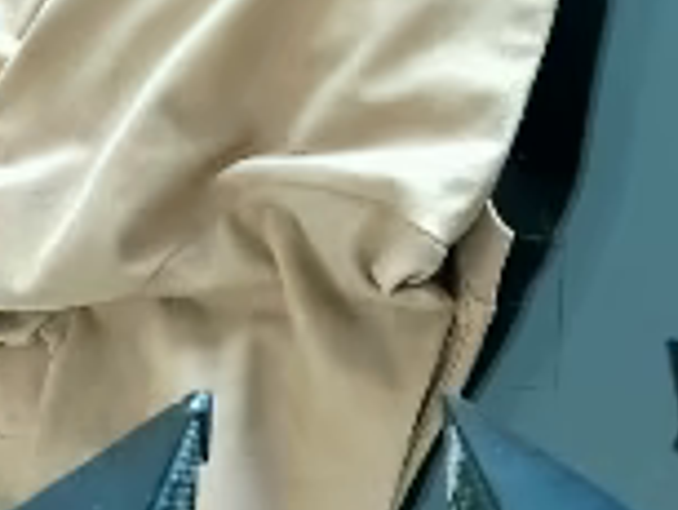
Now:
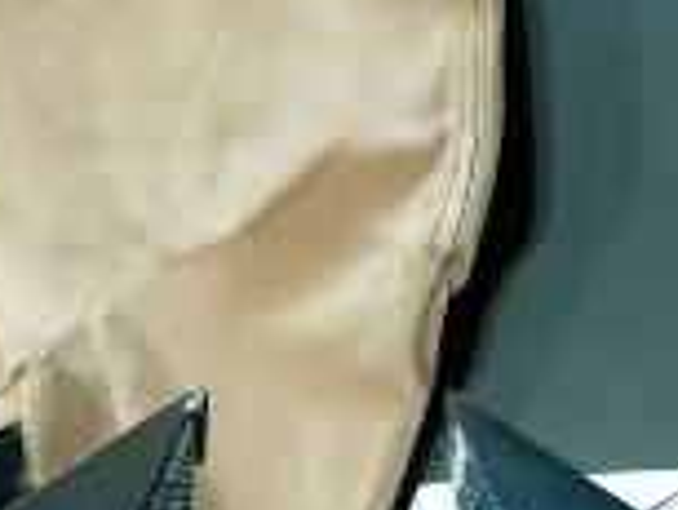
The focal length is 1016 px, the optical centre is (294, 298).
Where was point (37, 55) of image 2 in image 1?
[106, 293]
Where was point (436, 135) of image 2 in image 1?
out of view
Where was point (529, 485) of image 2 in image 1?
on the gripper
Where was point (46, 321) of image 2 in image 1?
out of view
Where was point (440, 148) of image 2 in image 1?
out of view
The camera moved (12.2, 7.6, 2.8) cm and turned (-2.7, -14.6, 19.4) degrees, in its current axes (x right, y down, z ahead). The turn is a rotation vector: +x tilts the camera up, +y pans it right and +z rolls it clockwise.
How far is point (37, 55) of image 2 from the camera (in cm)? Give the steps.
In image 1: (106, 293)
Lens distortion: small
Without the rotation = (106, 293) rotated by (2.7, 14.6, -19.4) degrees = (363, 265)
Parallax in x = 363 - 37 = 326 px
Pixels from centre = 363 - 294 = 69 px
Depth = (focal length * move right - pixels from centre * move ahead) / parallax = (1016 * 12.2 - 69 * 2.8) / 326 = (12395.2 - 193.2) / 326 = 12202 / 326 = 37.4 cm
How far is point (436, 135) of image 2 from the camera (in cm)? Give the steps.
In image 1: out of view, so can't triangulate
Estimated depth ~ 26.1 cm
